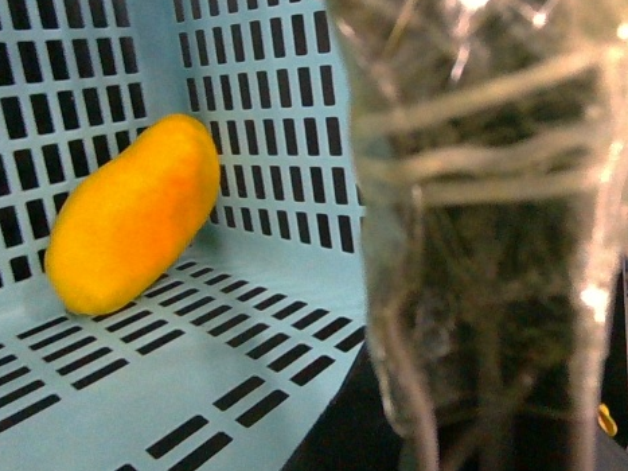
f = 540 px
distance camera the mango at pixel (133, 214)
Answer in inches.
11.1 inches.
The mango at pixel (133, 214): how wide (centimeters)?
6.6 centimeters.
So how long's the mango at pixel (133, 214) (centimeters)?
10.9 centimeters.
